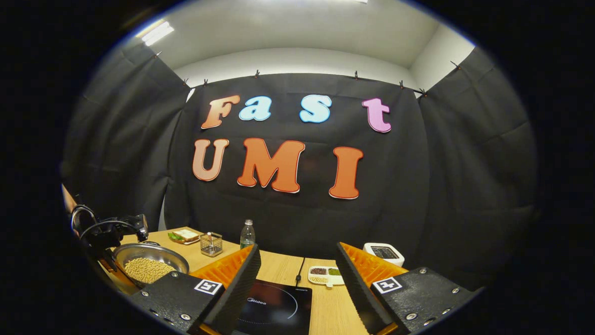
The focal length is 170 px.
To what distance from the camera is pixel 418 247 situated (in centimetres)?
62.7

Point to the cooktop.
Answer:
(276, 307)

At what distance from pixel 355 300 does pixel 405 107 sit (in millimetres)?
1094

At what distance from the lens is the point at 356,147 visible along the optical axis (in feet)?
2.556

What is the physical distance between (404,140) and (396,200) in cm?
36.5

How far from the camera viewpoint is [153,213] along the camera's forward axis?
75.4cm

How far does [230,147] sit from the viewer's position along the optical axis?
86.7 cm

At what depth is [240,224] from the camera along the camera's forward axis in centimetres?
78.9

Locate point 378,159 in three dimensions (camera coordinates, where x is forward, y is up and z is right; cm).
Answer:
(75.6, 5.3, 40.4)

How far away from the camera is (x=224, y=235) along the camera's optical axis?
0.790 meters

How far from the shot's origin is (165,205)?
82.8 centimetres

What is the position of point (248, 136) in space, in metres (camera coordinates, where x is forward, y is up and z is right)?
(0.860, 0.195, -0.263)

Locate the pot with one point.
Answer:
(150,265)

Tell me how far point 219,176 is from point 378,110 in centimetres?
98.3

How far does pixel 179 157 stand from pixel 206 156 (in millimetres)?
255

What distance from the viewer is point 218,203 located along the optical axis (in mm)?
828
